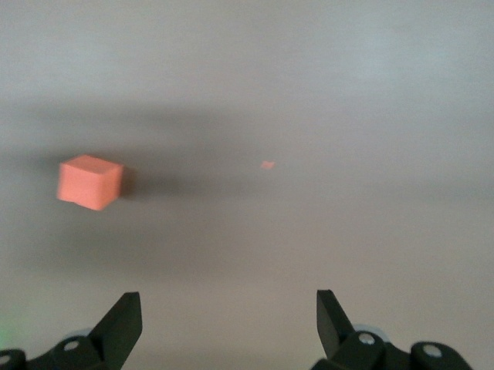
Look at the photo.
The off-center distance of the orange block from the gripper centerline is 8 inches left.
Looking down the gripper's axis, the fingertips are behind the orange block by 10 inches.
